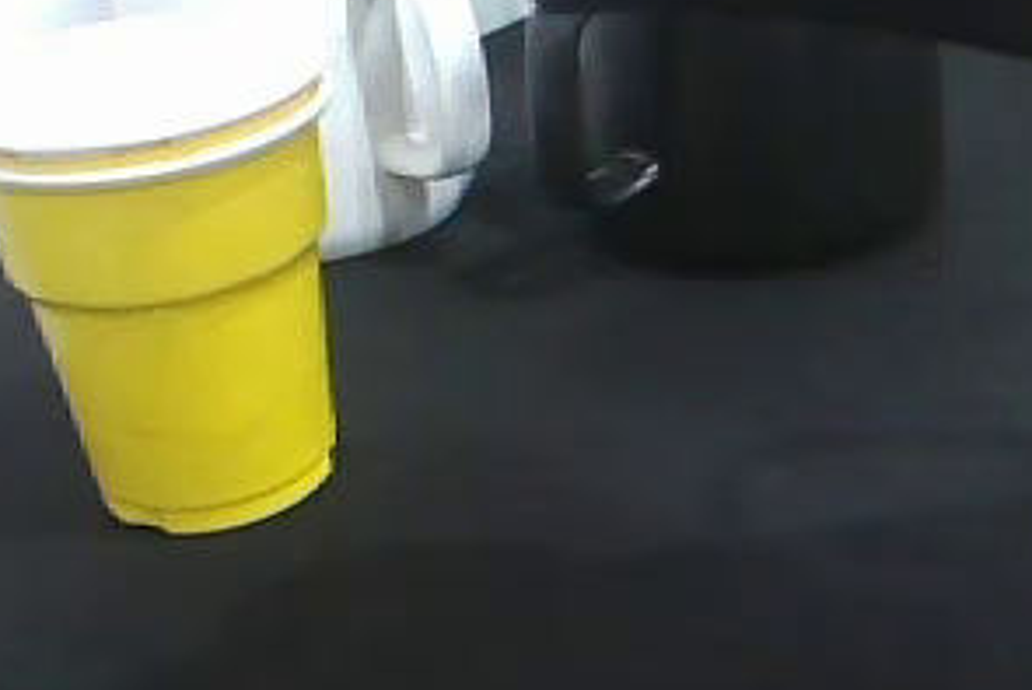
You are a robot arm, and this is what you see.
(1) Quick check: the yellow cup wider than 100 millimetres?
Solution: no
(2) What is the longest measurement of the yellow cup? Answer in a sentence.
Solution: It's about 105 millimetres long.
(3) How far is the yellow cup from me, looking through this camera? Tell me briefly.
Solution: Depth: 303 millimetres.
